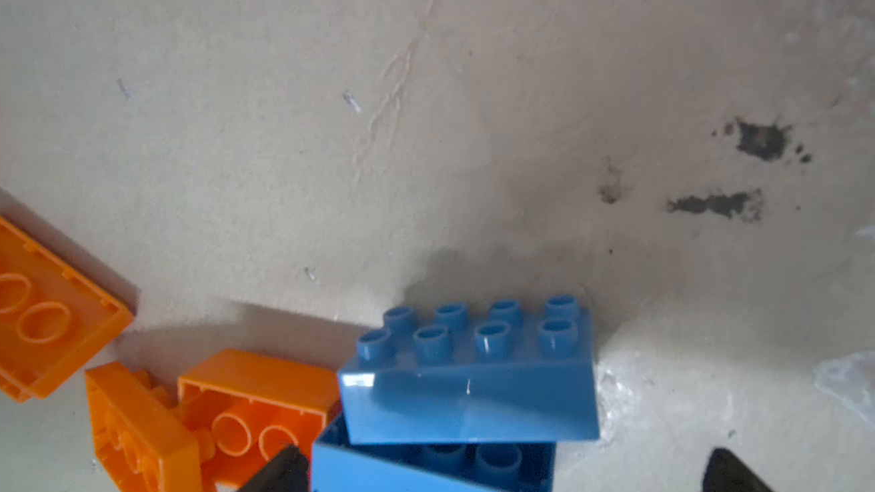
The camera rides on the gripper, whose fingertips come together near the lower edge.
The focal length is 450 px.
**Question:** In the image from the wrist camera, what shift lines the gripper up on the orange brick at pixel column 8, row 291? (in cm) Use a full sentence.
**Answer:** Depth aside, aligning with the orange brick at pixel column 8, row 291 needs a move of 16.1 centimetres to the left and 0.4 centimetres up.

